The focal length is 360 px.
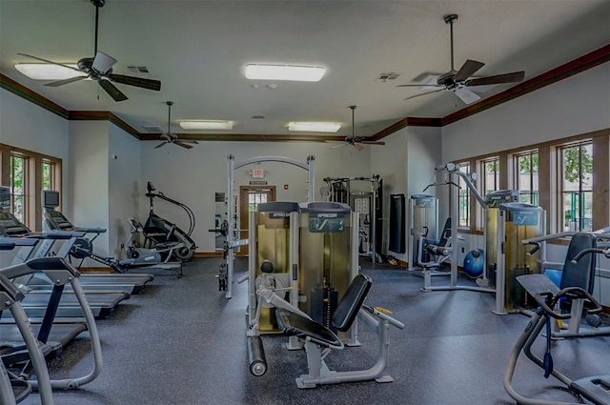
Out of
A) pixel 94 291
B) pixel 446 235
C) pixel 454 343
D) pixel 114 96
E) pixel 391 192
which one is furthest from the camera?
pixel 391 192

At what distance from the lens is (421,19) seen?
3.54m

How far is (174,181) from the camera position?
9.27 m

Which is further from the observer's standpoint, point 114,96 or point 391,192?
point 391,192

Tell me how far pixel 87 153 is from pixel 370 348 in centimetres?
653

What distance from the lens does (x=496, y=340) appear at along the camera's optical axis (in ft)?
12.0

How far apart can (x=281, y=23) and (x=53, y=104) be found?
5127mm

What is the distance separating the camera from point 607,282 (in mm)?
4336

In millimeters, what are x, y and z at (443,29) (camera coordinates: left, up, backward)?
(-1435, 1795, -3730)

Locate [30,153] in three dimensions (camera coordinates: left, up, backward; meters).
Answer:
(4.41, 0.78, -5.80)

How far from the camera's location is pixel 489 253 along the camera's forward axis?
5.30m

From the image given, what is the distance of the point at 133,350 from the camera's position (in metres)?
3.41

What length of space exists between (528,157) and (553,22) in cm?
265

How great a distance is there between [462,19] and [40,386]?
4364 millimetres

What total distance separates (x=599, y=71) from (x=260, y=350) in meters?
4.99

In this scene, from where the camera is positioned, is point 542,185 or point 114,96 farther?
point 542,185

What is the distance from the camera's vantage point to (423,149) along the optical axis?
7.77 metres

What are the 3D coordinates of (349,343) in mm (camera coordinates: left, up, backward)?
(-432, -1376, -3518)

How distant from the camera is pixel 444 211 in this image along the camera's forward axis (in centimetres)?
771

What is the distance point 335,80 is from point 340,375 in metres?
4.01

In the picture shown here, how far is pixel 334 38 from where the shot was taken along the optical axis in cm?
394

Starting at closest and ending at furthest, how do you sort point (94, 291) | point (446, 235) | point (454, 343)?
point (454, 343) < point (94, 291) < point (446, 235)

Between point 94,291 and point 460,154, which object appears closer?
point 94,291
